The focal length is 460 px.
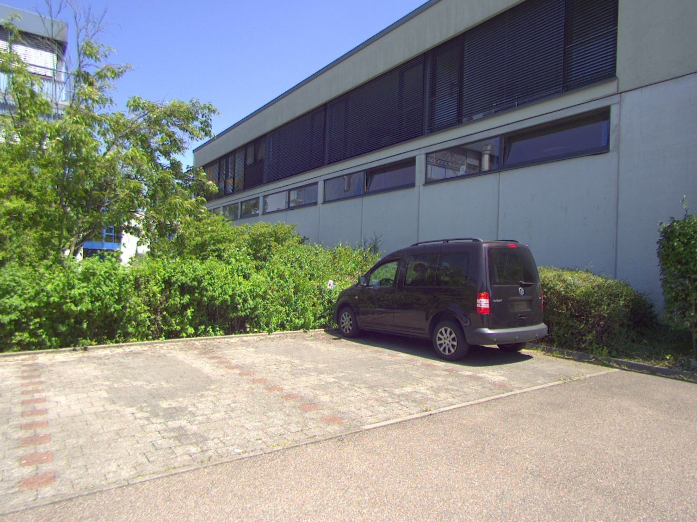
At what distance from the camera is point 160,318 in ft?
27.3

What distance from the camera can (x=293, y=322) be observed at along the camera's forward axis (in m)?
9.82

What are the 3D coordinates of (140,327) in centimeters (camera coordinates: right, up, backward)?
(-377, -116, -803)

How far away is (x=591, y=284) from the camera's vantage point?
804 cm

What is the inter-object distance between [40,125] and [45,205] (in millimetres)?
1474

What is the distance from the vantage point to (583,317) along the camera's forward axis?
7.90 metres

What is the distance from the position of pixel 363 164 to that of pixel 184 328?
10226mm

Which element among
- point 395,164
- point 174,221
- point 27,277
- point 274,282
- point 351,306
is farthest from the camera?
point 395,164

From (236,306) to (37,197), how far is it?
4259 mm

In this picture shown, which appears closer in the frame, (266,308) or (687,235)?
(687,235)

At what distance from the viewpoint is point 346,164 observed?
57.3 feet

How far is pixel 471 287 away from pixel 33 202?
7940mm

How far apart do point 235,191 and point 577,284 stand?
70.1ft

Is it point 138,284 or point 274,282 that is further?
point 274,282

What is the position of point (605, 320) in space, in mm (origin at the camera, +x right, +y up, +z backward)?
(4191, -942, -7731)

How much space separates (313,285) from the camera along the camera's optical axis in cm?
1052

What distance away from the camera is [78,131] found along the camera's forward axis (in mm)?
7142

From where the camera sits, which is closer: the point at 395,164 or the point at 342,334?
the point at 342,334

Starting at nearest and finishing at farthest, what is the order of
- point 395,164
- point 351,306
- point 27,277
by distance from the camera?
point 27,277 → point 351,306 → point 395,164

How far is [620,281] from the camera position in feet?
27.4

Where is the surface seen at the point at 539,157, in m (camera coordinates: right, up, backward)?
(4.61, 2.42, -11.34)

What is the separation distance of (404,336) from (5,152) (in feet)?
27.2

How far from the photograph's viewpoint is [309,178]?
19709 mm
